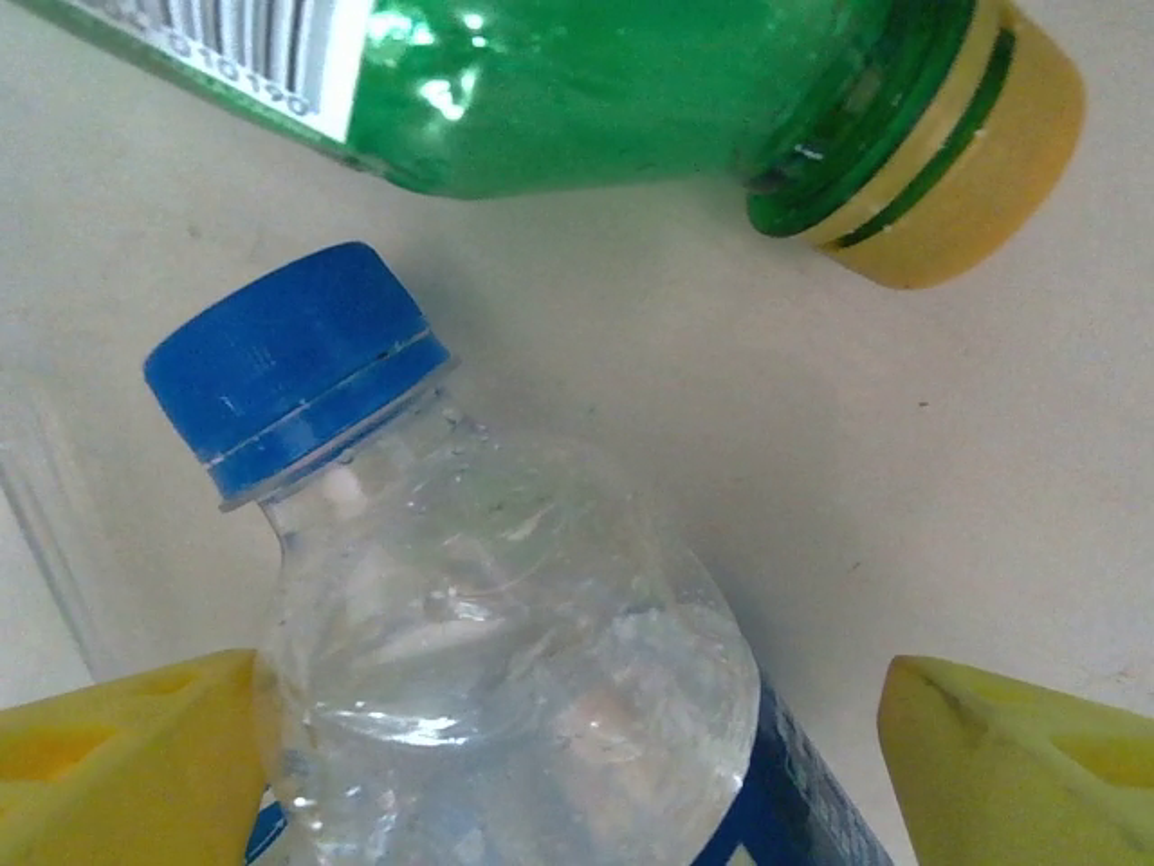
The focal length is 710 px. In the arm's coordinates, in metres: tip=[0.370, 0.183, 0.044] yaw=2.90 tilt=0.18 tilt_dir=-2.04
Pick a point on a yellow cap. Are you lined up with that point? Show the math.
Yellow cap: pixel (1007, 170)
Where the gripper would land: (583, 686)
Gap right in the picture ≈ 0.041 m
Gap up in the picture ≈ 0.064 m
Picture right, in the arm's axes = (cos(yaw), sin(yaw)) = (cos(2.90), sin(2.90)) = (-0.971, 0.239)
Picture up, in the arm's axes = (-sin(yaw), cos(yaw)) = (-0.239, -0.971)
Move = gap right × picture right + gap up × picture up = 0.041 × (-0.971, 0.239) + 0.064 × (-0.239, -0.971) = (-0.055, -0.052) m
New position = tip + move = (0.370, 0.183) + (-0.055, -0.052) = (0.315, 0.131) m
Distance to move = √((-0.055)² + (-0.052)²) = 0.076 m
Lined up (within 0.02 m)? 0.076 ≥ 0.02, so no
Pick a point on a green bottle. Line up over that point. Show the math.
Green bottle: pixel (895, 134)
Where the gripper would land: (583, 686)
Gap right in the picture ≈ 0.029 m
Gap up in the picture ≈ 0.067 m
Picture right, in the arm's axes = (cos(yaw), sin(yaw)) = (cos(2.90), sin(2.90)) = (-0.971, 0.239)
Picture up, in the arm's axes = (-sin(yaw), cos(yaw)) = (-0.239, -0.971)
Move = gap right × picture right + gap up × picture up = 0.029 × (-0.971, 0.239) + 0.067 × (-0.239, -0.971) = (-0.044, -0.058) m
New position = tip + move = (0.370, 0.183) + (-0.044, -0.058) = (0.326, 0.125) m
Distance to move = √((-0.044)² + (-0.058)²) = 0.073 m
Lined up before moving (within 0.02 m)? 0.073 ≥ 0.02, so no
